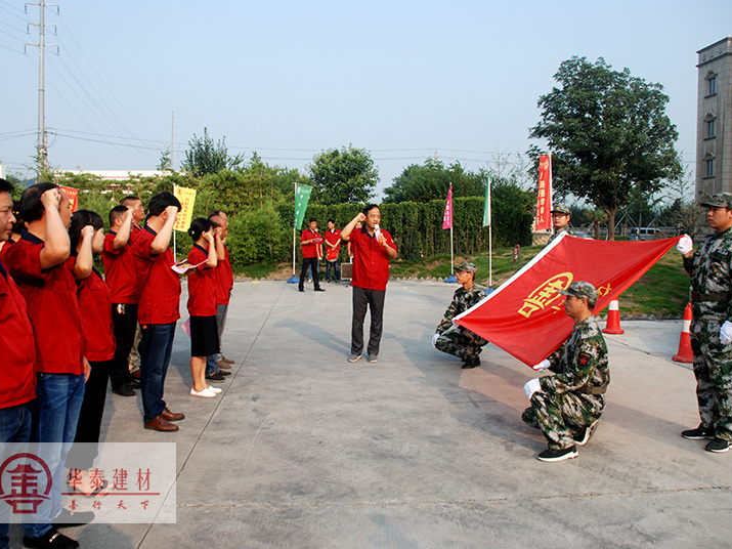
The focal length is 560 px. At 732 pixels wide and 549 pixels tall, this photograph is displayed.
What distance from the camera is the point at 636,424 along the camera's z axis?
4818mm

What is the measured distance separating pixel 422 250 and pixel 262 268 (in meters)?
6.62

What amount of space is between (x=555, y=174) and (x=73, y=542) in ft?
93.6

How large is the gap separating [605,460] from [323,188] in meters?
37.8

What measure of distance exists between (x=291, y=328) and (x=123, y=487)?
6.04m

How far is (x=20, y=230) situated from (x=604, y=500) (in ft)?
13.1

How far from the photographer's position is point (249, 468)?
151 inches

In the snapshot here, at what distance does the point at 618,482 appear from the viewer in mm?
3678

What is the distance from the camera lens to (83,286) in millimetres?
3445

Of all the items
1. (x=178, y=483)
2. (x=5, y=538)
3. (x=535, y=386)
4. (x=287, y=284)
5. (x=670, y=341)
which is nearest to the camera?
(x=5, y=538)

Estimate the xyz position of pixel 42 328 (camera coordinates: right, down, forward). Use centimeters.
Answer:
(-164, 27, 277)

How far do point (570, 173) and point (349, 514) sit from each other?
27.8 meters

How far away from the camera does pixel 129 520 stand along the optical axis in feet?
10.2

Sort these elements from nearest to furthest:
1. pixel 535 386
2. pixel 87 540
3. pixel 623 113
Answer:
pixel 87 540, pixel 535 386, pixel 623 113

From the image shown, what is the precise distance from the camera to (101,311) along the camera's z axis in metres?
3.66

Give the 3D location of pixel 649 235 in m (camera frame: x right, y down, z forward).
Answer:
(22.22, -3.09, 44.14)

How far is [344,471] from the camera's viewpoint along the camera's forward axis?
3.79 meters

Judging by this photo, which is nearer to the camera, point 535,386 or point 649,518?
point 649,518

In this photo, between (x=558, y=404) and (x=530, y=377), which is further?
(x=530, y=377)

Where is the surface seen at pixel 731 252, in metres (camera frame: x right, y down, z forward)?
(2.79, -0.17, 4.32)

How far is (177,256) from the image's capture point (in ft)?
70.2

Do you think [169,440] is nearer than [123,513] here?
No

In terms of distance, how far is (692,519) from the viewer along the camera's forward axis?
3200mm
